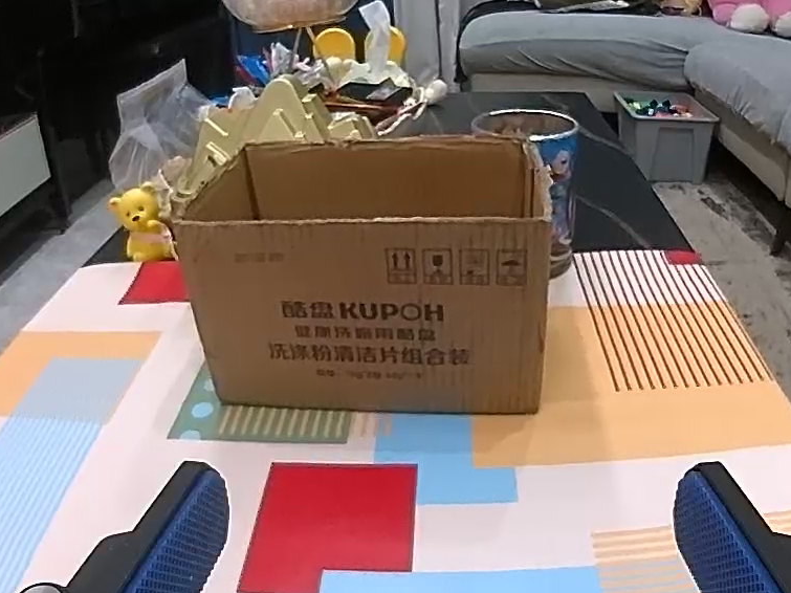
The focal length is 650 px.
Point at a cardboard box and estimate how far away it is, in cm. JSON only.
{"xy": [364, 276], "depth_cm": 39.1}
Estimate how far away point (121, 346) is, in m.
0.532
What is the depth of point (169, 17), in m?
2.186
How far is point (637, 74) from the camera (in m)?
1.989
